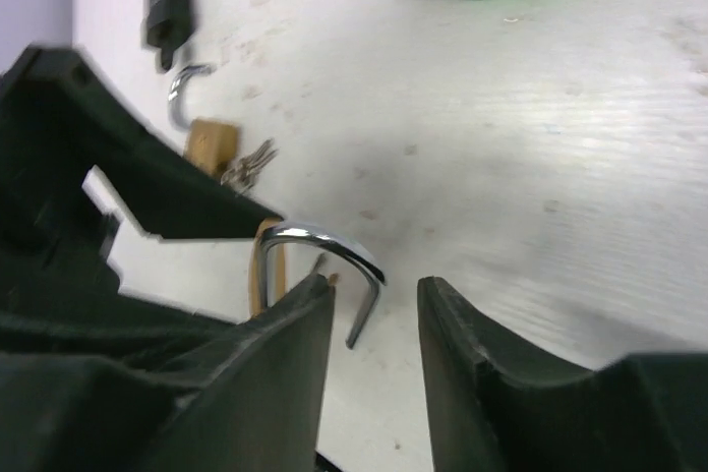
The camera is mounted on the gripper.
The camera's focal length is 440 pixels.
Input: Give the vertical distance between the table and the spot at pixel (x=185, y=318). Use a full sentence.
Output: The spot at pixel (x=185, y=318) is 102 mm above the table.
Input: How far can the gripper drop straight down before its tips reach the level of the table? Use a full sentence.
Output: The tool tip's height over the table is 69 mm.
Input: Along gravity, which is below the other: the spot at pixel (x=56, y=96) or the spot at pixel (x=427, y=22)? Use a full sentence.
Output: The one that's lower is the spot at pixel (x=427, y=22).
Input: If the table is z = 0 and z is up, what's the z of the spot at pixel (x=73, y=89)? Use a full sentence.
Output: Relative to the table, the height of the spot at pixel (x=73, y=89) is 132 mm.
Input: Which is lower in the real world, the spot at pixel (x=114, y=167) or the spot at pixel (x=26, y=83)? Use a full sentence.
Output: Of the spot at pixel (x=114, y=167) and the spot at pixel (x=26, y=83), the spot at pixel (x=114, y=167) is lower.
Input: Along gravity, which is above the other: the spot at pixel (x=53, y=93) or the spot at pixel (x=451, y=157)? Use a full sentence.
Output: The one that's higher is the spot at pixel (x=53, y=93).
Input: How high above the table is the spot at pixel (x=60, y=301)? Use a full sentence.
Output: The spot at pixel (x=60, y=301) is 143 mm above the table.
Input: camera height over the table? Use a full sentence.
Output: The lens's height over the table is 177 mm.
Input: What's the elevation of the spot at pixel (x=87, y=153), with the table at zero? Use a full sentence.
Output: The spot at pixel (x=87, y=153) is 123 mm above the table.
